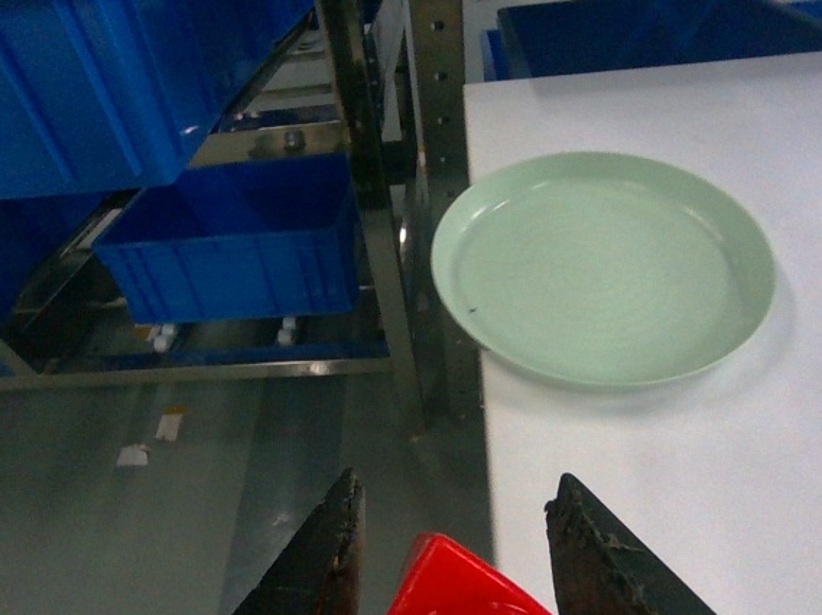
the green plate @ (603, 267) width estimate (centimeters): 19.1
